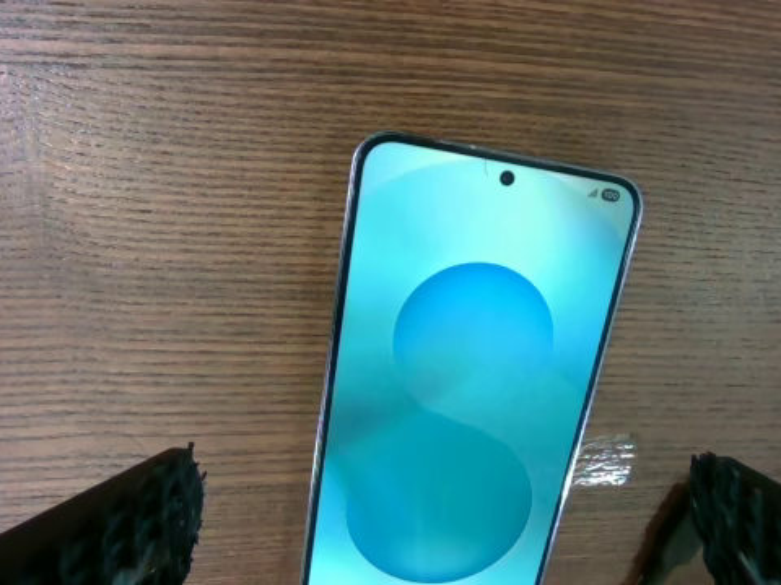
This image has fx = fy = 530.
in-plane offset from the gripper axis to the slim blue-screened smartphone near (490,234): 0.4 inches right, 1.1 inches up.
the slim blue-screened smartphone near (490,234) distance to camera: 5.0 inches.
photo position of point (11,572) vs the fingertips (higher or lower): Lower.
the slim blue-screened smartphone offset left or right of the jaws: 0.4 inches right.
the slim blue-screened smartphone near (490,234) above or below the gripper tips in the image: Above.
